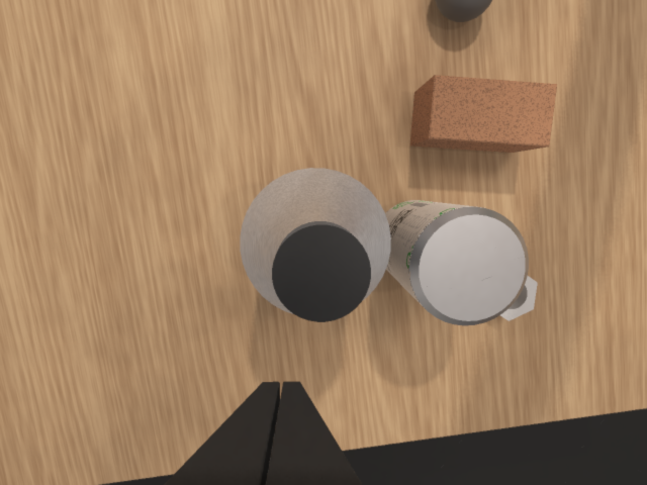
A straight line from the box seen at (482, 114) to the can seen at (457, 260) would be 12 centimeters long.
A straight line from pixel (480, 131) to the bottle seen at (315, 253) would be 21 centimeters long.
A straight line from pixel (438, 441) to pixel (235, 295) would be 93 centimeters long.
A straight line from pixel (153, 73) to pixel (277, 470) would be 31 centimeters long.
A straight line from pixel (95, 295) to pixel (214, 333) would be 10 centimeters long.
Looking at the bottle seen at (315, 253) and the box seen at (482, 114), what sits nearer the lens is the bottle.
